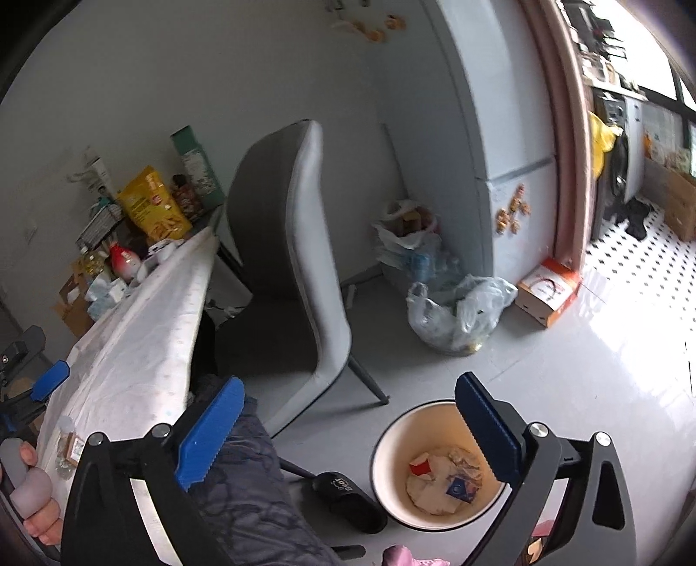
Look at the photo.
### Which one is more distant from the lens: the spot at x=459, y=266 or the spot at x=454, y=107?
The spot at x=459, y=266.

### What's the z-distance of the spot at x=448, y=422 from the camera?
18.4 in.

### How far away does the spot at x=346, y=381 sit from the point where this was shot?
40.2 in.

